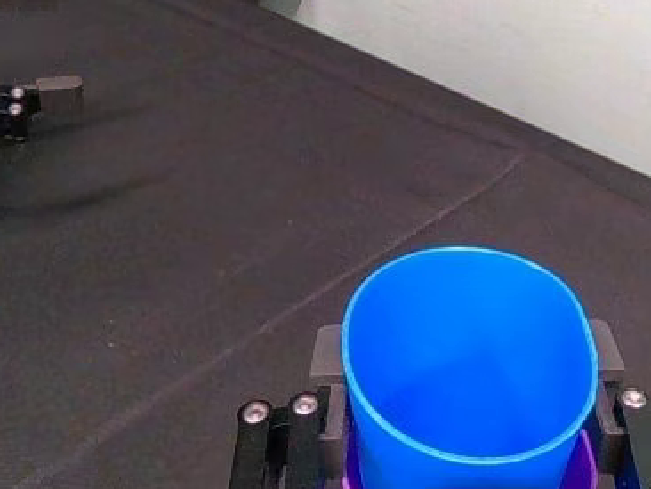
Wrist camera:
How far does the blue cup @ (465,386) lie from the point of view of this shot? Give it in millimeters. 199 mm.
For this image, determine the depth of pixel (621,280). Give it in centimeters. 34.1 cm.
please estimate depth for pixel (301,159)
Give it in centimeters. 44.4 cm.
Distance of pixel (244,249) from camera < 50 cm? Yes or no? Yes.
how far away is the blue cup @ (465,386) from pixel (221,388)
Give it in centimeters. 13.3 cm.
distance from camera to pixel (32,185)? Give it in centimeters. 42.7 cm.
